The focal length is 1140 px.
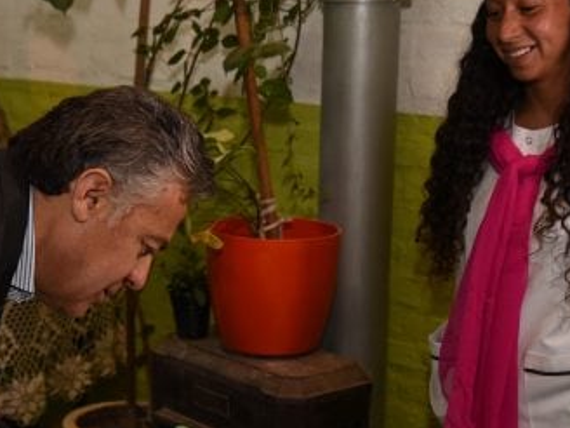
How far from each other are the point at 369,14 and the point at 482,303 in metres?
0.73

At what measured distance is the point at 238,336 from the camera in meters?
2.44

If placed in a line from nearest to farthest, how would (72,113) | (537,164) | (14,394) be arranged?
(72,113) < (537,164) < (14,394)

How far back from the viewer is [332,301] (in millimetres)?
2516

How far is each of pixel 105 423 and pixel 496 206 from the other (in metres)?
1.44

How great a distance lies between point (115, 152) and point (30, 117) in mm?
2408

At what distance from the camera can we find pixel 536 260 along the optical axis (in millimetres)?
1920

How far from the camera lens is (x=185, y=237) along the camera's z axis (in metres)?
3.09

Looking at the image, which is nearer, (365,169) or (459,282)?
(459,282)

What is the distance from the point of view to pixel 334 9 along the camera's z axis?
243cm

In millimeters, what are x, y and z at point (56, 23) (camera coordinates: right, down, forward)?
(-704, -588, 3502)

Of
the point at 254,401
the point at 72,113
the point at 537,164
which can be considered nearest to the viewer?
the point at 72,113

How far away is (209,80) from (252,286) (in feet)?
2.38

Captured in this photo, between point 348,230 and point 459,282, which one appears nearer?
point 459,282

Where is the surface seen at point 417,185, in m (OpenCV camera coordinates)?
(0.29, -0.06, 2.59)

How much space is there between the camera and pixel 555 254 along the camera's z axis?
1895mm

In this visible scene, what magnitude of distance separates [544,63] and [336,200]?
0.70 meters

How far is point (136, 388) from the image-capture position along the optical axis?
339cm

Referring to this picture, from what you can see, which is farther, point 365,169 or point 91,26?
point 91,26

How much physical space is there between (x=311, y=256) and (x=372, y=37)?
47cm

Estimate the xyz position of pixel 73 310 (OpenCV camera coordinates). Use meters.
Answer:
(-0.26, 0.12, 1.37)

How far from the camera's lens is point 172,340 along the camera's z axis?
260 cm

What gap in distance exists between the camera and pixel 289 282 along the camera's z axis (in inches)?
92.6
